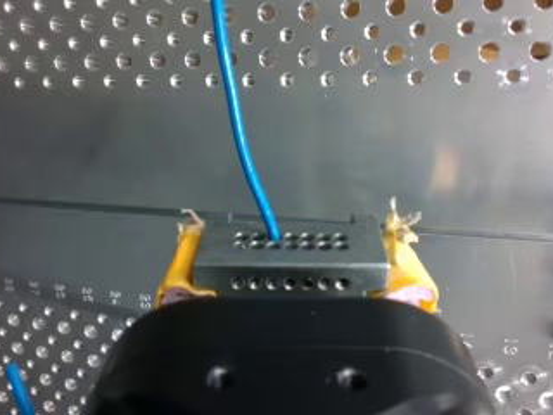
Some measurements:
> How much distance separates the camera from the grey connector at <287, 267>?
11.0 centimeters or so.
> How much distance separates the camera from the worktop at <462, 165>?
23.5 centimeters or so.
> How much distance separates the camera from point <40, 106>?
30.1 centimeters or so.
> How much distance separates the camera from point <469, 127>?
23.1 centimeters or so.
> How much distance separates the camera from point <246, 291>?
11.4 centimeters or so.
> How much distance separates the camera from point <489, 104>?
22.6 centimeters or so.
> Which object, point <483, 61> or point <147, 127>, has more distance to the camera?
Point <147, 127> sits farther back.
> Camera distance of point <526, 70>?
The depth is 21.9 centimeters.
